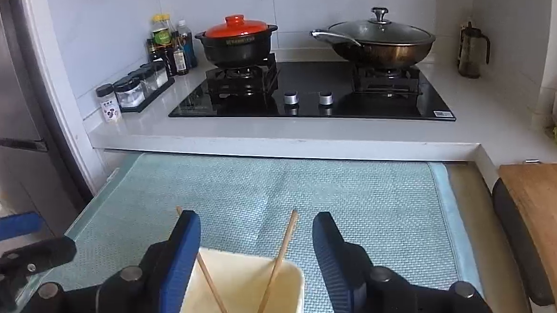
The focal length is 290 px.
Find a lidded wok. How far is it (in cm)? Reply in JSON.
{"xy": [378, 44], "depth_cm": 63.2}
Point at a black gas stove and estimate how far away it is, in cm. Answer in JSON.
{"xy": [307, 96], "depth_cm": 78.6}
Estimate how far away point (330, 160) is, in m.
0.622
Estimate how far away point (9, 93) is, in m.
0.726
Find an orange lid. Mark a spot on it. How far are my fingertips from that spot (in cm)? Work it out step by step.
Where the fingertips would meet: pixel (257, 220), depth: about 12.9 cm
Orange lid: pixel (235, 27), depth: about 80.8 cm
Ahead = object depth - fingertip depth = 80.8 - 12.9 = 67.9 cm
Right of the fingertips: about -5.6 cm
Down from the fingertips: about -36.0 cm
Straight-line distance = sqrt(ahead^2 + right^2 + down^2) = sqrt(67.9^2 + (-5.6)^2 + (-36.0)^2) = 77.1 cm
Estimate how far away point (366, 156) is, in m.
0.593
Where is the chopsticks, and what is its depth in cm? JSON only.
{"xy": [266, 296], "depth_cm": 28.5}
